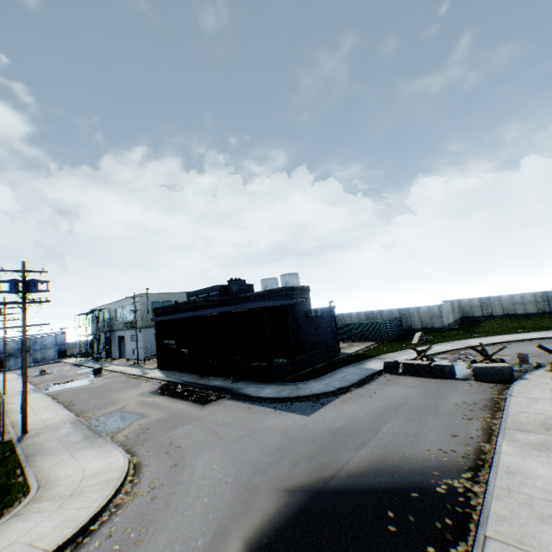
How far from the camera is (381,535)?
6391 millimetres

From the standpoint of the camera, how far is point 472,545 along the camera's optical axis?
19.2 ft

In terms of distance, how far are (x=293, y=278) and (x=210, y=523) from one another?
52.2 metres

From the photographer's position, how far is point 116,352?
48.8m

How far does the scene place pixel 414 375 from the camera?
18.3 metres

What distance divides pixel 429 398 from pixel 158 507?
42.4 ft

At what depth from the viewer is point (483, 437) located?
9.95 metres

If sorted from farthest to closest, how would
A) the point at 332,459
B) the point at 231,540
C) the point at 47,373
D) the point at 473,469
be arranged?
1. the point at 47,373
2. the point at 332,459
3. the point at 473,469
4. the point at 231,540

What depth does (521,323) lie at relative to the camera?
103 feet

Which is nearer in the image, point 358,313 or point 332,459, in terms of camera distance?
point 332,459

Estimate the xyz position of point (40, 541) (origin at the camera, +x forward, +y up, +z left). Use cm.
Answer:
(722, -694, 617)

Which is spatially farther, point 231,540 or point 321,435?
point 321,435

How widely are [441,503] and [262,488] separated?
4.96m

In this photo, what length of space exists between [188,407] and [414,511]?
14.0m

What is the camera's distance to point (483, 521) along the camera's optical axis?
6.20m

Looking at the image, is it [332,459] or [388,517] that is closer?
[388,517]

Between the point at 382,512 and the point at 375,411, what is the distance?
6.64m

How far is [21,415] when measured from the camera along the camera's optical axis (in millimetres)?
19547

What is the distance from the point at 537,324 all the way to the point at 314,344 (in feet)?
81.0

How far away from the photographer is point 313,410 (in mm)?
14375

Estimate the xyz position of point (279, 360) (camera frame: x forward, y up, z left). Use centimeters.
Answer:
(2341, -713, -26)

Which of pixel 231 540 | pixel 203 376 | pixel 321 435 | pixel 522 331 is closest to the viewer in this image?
pixel 231 540

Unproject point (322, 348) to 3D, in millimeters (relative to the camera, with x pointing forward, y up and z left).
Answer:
(26938, -7029, -4504)
